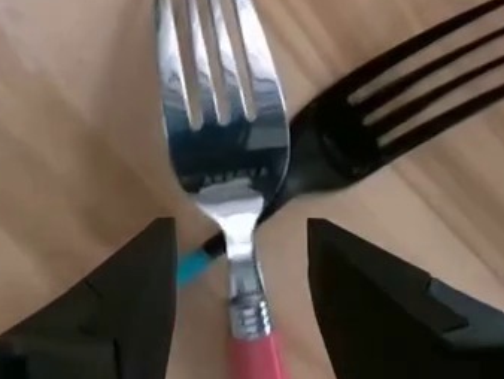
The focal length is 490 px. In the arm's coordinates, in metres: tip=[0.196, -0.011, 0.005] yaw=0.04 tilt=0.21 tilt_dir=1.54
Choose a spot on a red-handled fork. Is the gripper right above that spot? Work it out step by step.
Red-handled fork: pixel (230, 152)
Where the gripper would land: (245, 228)
Gap right in the image ≈ -0.003 m
Gap up in the image ≈ 0.019 m
Image right, in the arm's axes = (cos(yaw), sin(yaw)) = (cos(0.04), sin(0.04)) = (0.999, 0.040)
Image up, in the arm's axes = (-sin(yaw), cos(yaw)) = (-0.040, 0.999)
Move = gap right · image right + gap up · image up = -0.003 · (0.999, 0.040) + 0.019 · (-0.040, 0.999) = (-0.004, 0.019) m
New position = tip + move = (0.196, -0.011) + (-0.004, 0.019) = (0.192, 0.008) m
Length of the move = √((-0.004)² + 0.019²) = 0.019 m
Lined up (within 0.02 m)? 0.019 < 0.02, so yes
